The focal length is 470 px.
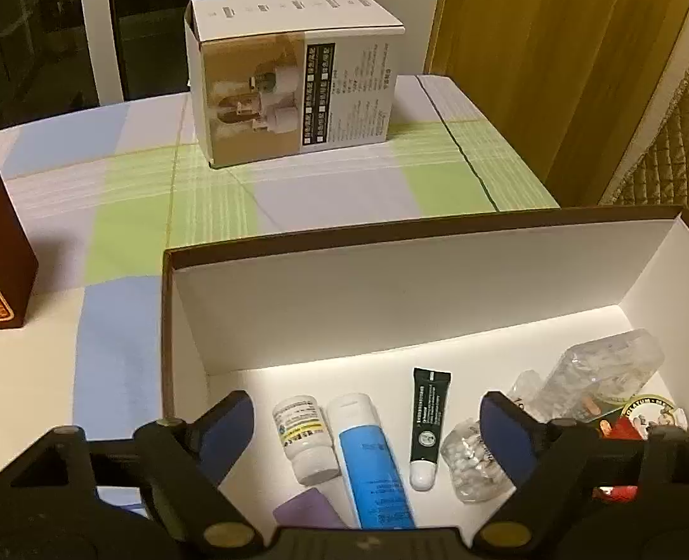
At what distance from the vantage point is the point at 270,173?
1.425 ft

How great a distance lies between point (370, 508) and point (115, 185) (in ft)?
1.19

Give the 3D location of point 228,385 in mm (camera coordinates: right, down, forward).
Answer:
(-75, 67, 293)

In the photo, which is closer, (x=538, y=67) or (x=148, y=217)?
(x=148, y=217)

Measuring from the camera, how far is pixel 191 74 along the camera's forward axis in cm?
39.7

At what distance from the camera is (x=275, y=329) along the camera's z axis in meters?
0.27

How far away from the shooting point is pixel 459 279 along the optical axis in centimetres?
27.5

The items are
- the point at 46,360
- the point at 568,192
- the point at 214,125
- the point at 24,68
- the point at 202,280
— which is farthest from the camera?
the point at 24,68

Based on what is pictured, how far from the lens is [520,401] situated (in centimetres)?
28.6

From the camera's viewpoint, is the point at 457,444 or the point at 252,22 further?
the point at 252,22

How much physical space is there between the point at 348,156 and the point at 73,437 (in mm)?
411

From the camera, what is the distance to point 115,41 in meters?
1.29

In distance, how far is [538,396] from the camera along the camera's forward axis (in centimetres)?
28.6

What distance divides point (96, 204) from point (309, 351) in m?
0.25

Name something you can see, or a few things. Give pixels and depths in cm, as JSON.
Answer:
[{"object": "white carton", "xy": [292, 82], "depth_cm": 38.9}, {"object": "checked tablecloth", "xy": [124, 184], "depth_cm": 41.2}, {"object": "small white pill bottle", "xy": [304, 439], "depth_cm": 25.0}, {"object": "dark green tube", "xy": [428, 425], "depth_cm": 27.6}, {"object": "blue tube", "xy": [372, 466], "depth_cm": 24.2}]

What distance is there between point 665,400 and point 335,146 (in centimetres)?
38.0

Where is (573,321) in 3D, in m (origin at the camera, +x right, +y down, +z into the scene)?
(0.182, 0.033, 0.346)

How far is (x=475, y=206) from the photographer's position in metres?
0.43
